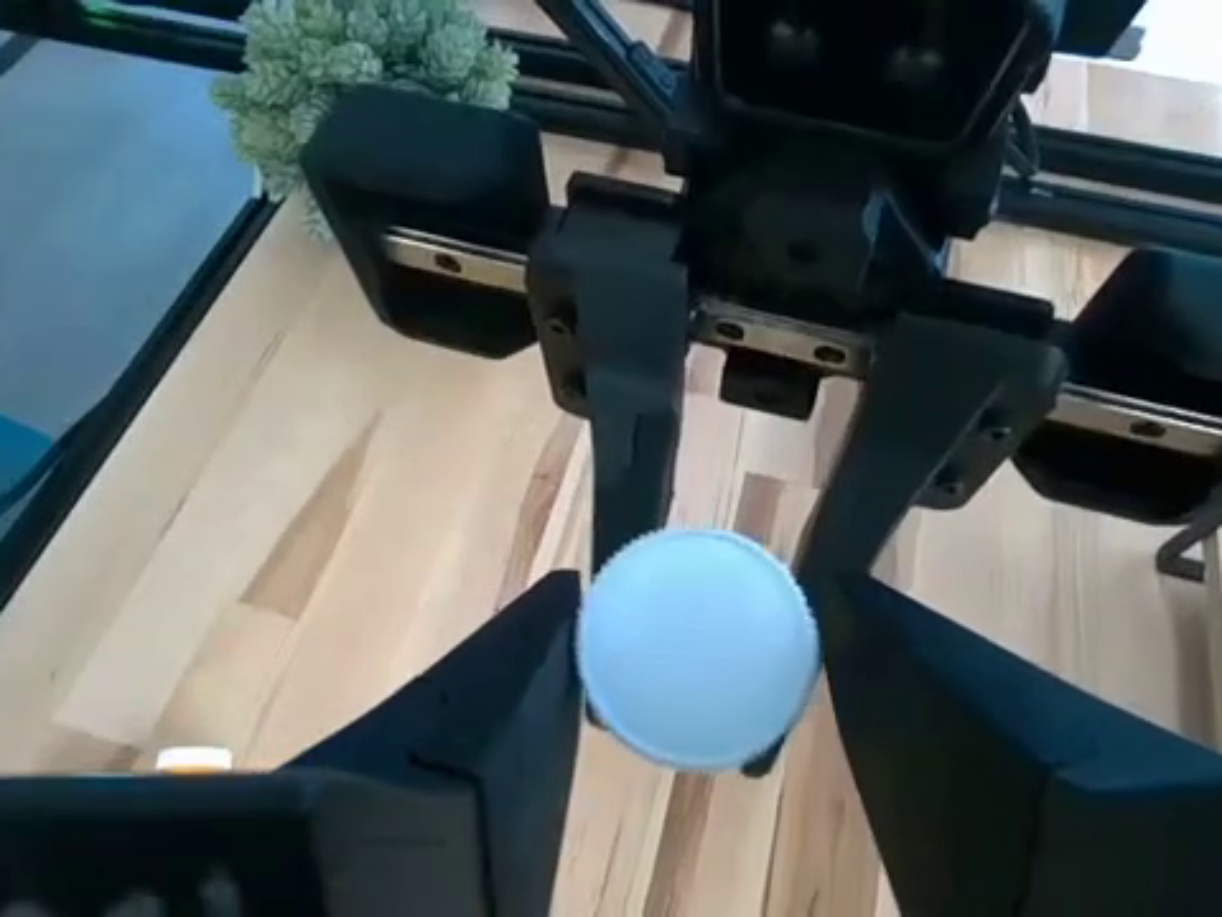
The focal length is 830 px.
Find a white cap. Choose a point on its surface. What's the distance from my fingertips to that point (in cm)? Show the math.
Where the fingertips would meet: pixel (716, 600), depth ≈ 10.9 cm
White cap: pixel (698, 638), depth ≈ 9.7 cm
Forward = object depth - fingertip depth = 9.7 - 10.9 = -1.2 cm
Right of the fingertips ≈ -0.3 cm
Down from the fingertips ≈ 0.2 cm
Total distance = √(forward² + right² + down²) = √((-1.2)² + (-0.3)² + 0.2²) = 1.3 cm
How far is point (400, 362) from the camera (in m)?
0.452
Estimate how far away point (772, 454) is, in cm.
42.7
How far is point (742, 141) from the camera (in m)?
0.146
